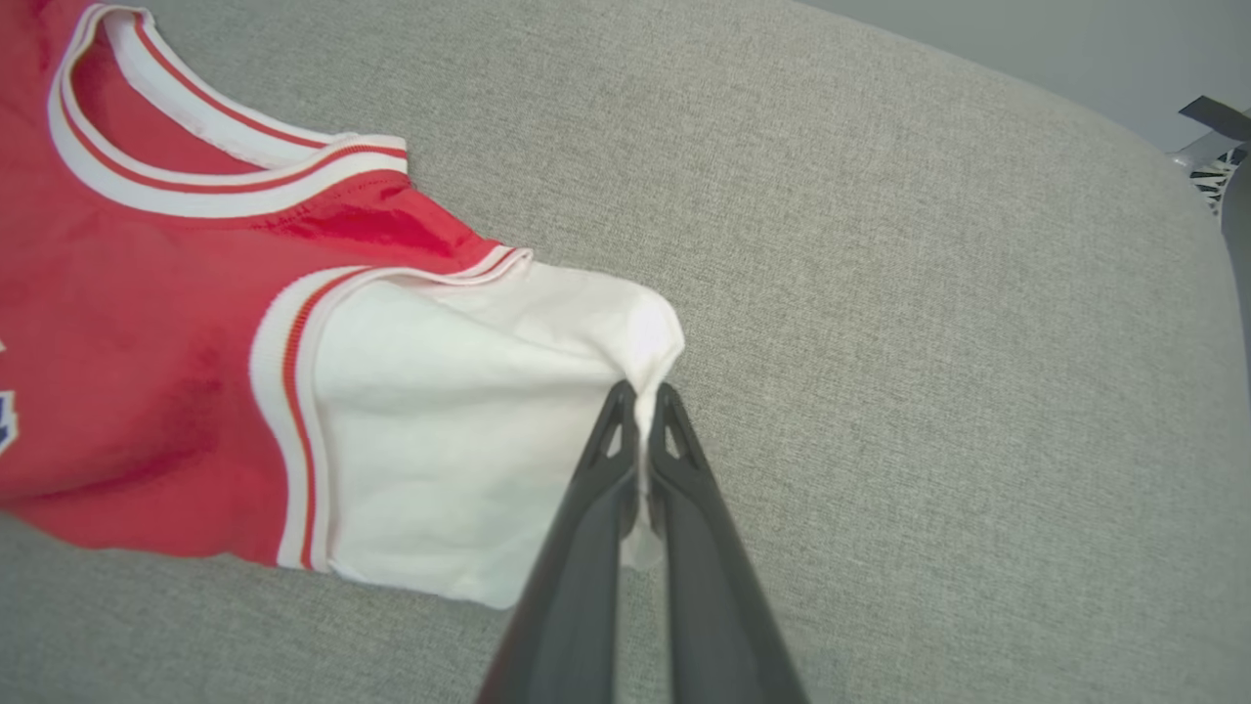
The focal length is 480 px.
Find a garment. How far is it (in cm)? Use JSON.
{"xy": [148, 342], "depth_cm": 14.6}
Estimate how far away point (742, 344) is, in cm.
18.2
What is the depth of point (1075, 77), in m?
0.380
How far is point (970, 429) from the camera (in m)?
0.183
